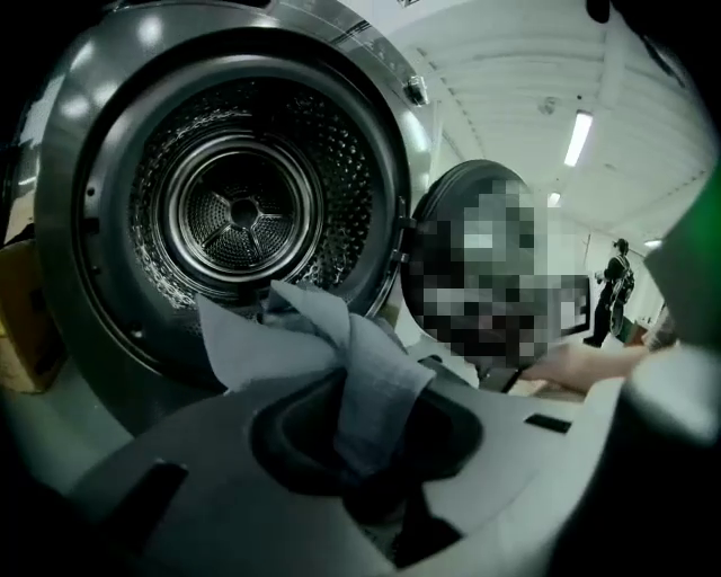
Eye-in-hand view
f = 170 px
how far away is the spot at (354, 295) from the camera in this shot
~0.33 m
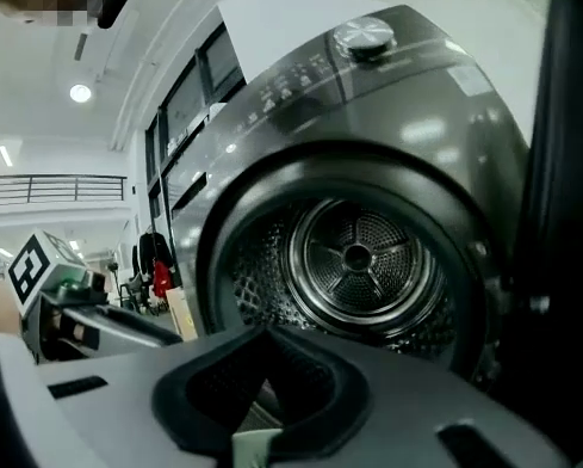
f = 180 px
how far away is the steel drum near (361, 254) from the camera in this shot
~0.63 m
